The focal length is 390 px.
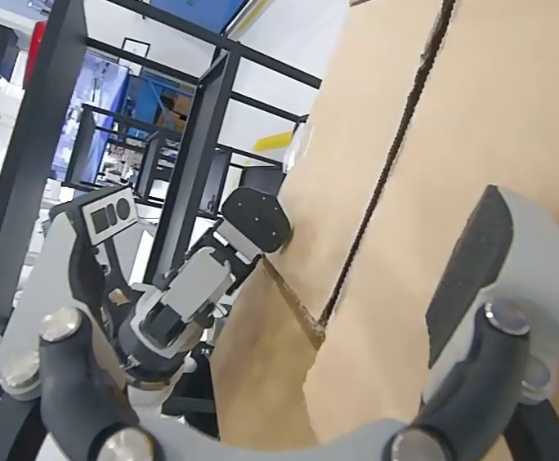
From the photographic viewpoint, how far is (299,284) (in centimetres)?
29.9

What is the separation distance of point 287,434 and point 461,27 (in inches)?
9.69

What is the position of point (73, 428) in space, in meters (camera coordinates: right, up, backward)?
(-0.034, -0.032, -0.069)

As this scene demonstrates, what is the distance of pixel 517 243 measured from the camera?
0.075 meters

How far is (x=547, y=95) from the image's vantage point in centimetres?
13.4

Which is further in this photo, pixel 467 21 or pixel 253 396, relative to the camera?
pixel 253 396

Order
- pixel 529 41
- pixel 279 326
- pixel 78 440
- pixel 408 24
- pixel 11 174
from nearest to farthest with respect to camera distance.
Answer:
pixel 78 440, pixel 529 41, pixel 408 24, pixel 279 326, pixel 11 174

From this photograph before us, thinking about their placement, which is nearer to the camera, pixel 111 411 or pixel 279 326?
pixel 111 411

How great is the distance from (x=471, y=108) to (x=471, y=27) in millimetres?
42

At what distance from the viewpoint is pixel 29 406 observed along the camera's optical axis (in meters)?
0.080

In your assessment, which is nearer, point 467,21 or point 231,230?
point 467,21

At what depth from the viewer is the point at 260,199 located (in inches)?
12.67

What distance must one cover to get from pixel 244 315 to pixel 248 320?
0.015 meters

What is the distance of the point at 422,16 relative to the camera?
0.683 feet

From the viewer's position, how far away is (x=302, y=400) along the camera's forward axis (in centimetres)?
24.9

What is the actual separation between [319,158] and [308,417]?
17.0 centimetres

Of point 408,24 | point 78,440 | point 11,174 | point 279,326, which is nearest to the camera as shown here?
point 78,440

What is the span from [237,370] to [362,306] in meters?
0.171

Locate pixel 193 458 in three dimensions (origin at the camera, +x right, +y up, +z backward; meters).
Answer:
(-0.014, -0.036, -0.068)

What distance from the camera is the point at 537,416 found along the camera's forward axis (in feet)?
0.268

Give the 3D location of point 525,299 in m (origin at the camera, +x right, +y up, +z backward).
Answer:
(0.045, -0.013, -0.074)

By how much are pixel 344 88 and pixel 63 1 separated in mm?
611

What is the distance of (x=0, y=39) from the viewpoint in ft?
7.815
